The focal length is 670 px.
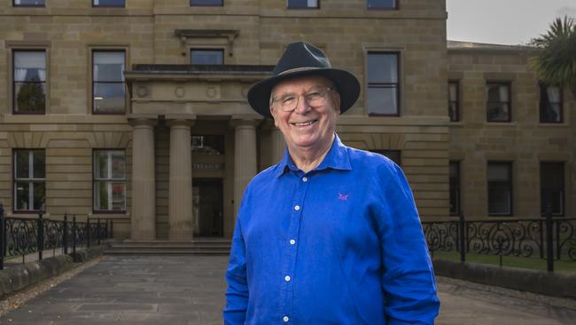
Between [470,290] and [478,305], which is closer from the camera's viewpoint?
[478,305]

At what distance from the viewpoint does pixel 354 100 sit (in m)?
3.27

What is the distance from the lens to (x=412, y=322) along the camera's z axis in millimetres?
2656

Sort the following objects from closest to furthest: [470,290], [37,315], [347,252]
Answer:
[347,252] < [37,315] < [470,290]

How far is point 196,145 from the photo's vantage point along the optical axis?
98.4ft

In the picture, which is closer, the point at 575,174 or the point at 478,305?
the point at 478,305

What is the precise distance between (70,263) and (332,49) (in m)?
17.7

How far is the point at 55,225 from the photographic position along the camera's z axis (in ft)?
53.9

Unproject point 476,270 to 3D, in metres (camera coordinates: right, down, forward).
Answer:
(3.70, 2.12, 13.12)

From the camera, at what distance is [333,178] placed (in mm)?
2867

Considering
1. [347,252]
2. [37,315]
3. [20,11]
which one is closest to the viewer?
[347,252]

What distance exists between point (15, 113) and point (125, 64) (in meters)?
5.38

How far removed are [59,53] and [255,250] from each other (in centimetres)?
2915

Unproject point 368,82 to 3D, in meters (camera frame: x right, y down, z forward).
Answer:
(3.72, -3.72, 30.97)

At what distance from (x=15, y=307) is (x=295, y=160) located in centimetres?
804

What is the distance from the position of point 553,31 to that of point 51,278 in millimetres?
18469

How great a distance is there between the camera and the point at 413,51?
3086 cm

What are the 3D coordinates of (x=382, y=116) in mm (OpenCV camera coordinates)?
(4371, -2114, 30906)

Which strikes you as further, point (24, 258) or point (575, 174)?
point (575, 174)

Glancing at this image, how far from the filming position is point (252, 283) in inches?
115

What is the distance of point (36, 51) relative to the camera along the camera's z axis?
29953mm

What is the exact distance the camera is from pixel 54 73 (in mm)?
29766

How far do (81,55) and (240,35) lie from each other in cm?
713
